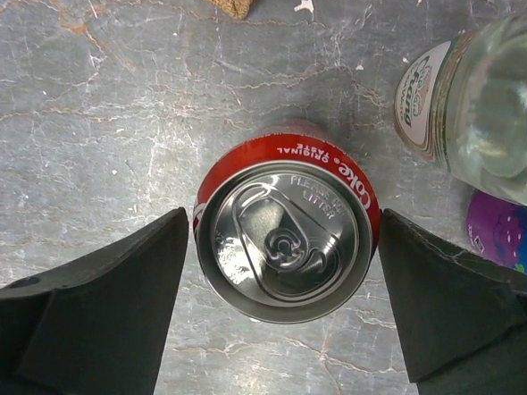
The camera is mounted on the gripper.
The gap between the jaw tips and the red Coke can at 286,239 is about 36 mm.
